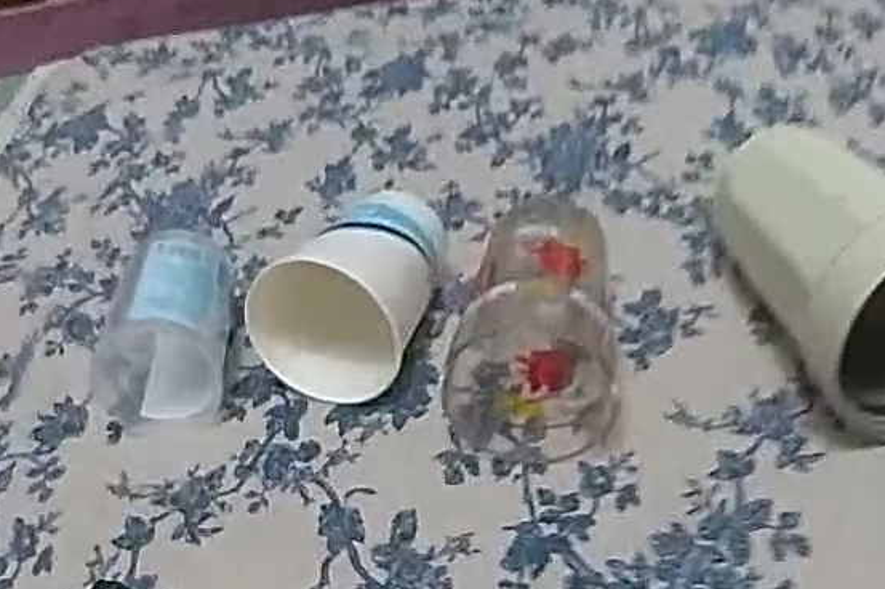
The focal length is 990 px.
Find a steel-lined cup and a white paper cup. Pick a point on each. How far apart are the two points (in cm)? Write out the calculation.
Steel-lined cup: pixel (845, 240), depth ≈ 35.0 cm
White paper cup: pixel (330, 312), depth ≈ 39.7 cm
Offset in the image plane ≈ 20.1 cm
Depth offset = 39.7 - 35.0 = 4.7 cm
Straight-line distance = √(offset in the image plane² + depth offset²) = √(20.1² + 4.7²) = 20.6 cm
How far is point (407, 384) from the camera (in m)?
0.42
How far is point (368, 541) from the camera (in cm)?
35.5
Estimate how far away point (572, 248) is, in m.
0.40
